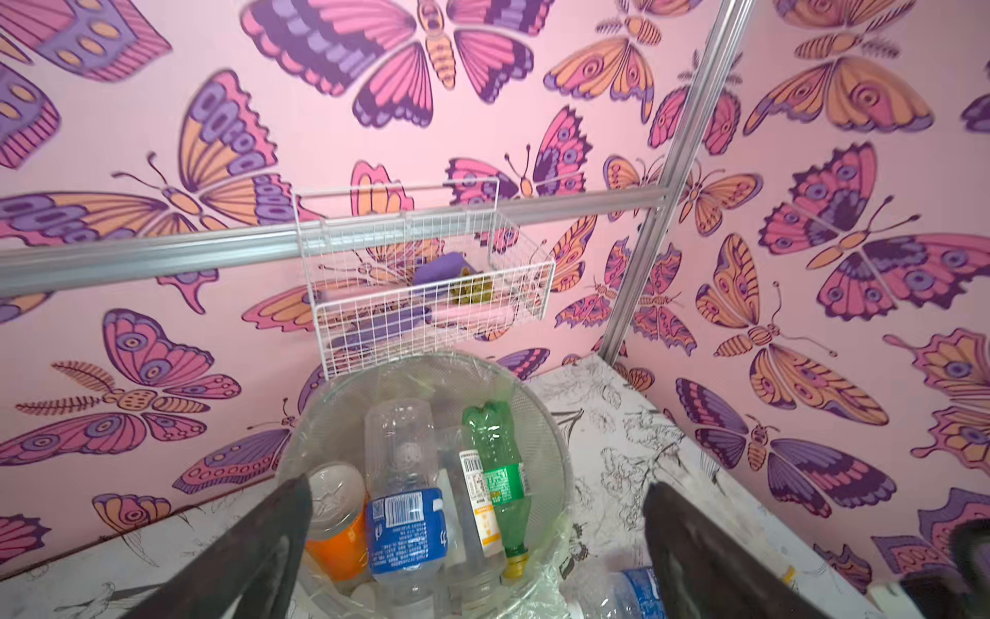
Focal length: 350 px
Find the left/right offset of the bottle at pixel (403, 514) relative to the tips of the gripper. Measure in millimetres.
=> Left 58 mm.
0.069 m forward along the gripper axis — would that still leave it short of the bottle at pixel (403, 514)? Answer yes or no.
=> Yes.
